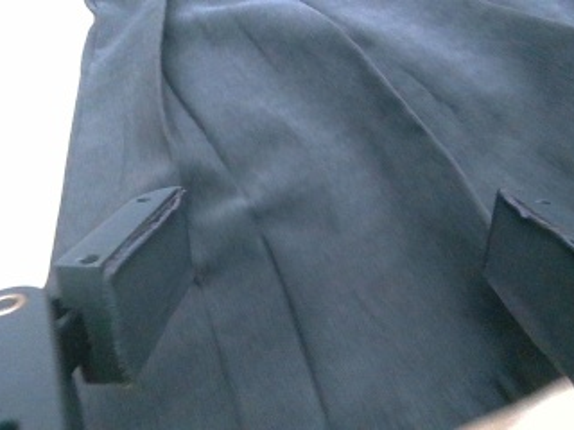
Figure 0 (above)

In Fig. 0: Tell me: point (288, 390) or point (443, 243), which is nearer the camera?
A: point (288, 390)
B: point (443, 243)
A

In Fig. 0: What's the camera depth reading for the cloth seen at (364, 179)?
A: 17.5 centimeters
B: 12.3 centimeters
A

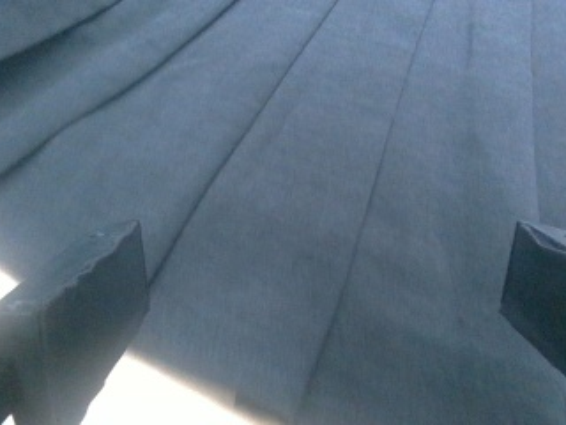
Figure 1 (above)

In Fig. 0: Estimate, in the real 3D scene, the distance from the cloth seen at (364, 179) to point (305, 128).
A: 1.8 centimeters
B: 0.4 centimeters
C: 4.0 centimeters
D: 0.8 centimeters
C

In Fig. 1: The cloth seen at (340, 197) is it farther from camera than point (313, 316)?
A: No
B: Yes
B

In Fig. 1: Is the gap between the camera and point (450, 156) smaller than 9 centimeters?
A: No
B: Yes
A

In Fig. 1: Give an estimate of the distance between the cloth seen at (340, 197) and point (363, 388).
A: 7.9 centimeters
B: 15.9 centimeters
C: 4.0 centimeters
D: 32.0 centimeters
A

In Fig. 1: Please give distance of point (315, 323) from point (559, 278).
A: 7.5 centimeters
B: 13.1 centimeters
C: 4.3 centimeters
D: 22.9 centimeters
A

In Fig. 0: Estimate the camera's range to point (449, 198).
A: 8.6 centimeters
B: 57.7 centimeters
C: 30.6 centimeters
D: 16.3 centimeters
D

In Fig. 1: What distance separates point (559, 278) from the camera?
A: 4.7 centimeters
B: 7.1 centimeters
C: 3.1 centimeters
B

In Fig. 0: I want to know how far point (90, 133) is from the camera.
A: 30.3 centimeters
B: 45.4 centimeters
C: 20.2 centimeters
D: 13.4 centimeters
C

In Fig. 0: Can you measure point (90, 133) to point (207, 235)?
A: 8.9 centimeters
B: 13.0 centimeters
A

